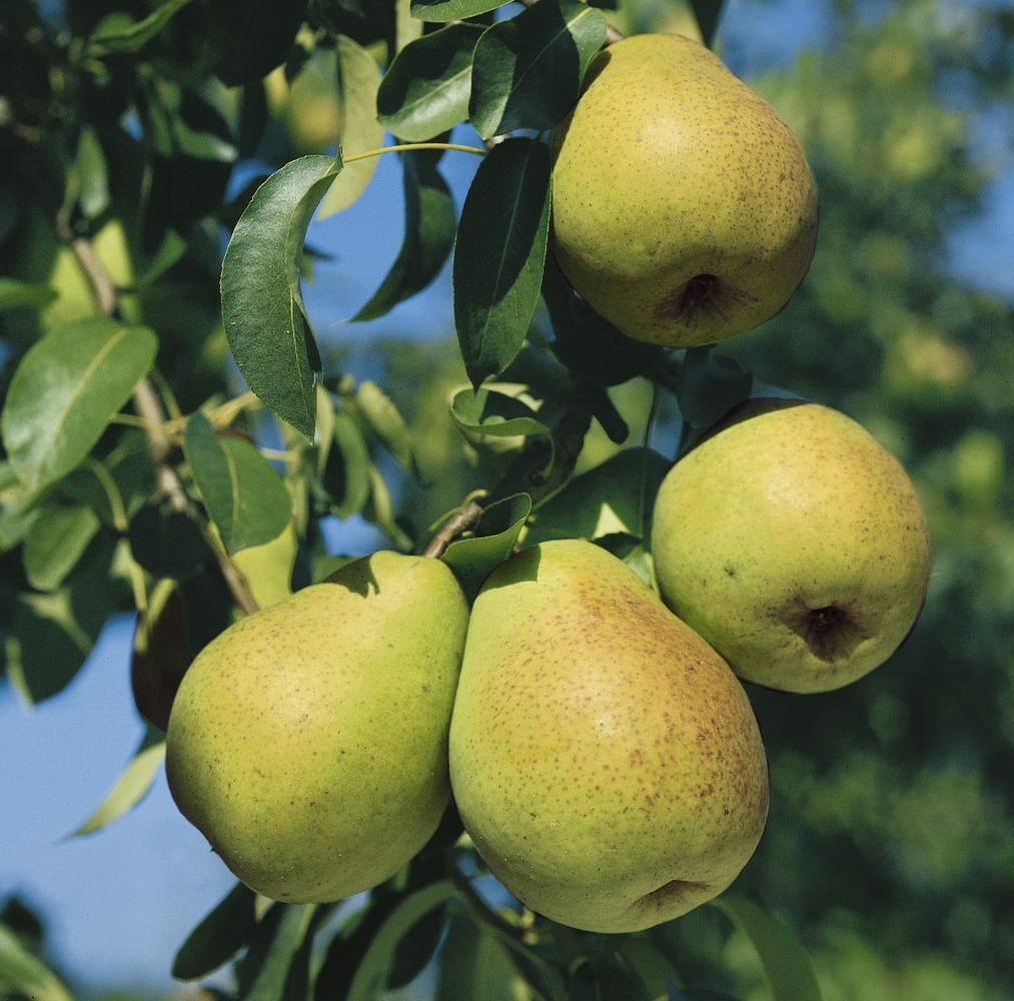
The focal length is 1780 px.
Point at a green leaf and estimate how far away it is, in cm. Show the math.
Position in the image: (275, 290)
Edge pixels: (273, 409), (283, 166)
Apparent size = √((283 − 273)² + (409 − 166)²) = 243 px
Physical size ≈ 5.5 cm
Distance = focal length × physical size / apparent size = 1780 × 5.5 / 243 = 40.3 cm
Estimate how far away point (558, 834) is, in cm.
40.5
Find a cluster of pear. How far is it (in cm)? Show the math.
Position in the image: (568, 626)
Edge pixels: (330, 900), (811, 181)
Apparent size = √((811 − 330)² + (900 − 181)²) = 865 px
Physical size ≈ 21.2 cm
Distance = focal length × physical size / apparent size = 1780 × 21.2 / 865 = 43.6 cm
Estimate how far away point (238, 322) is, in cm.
40.0
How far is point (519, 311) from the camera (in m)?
0.444
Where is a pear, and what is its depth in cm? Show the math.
Position in the image: (600, 744)
Edge pixels: (527, 549), (667, 917)
Apparent size = √((667 − 527)² + (917 − 549)²) = 394 px
Physical size ≈ 9.2 cm
Distance = focal length × physical size / apparent size = 1780 × 9.2 / 394 = 41.6 cm
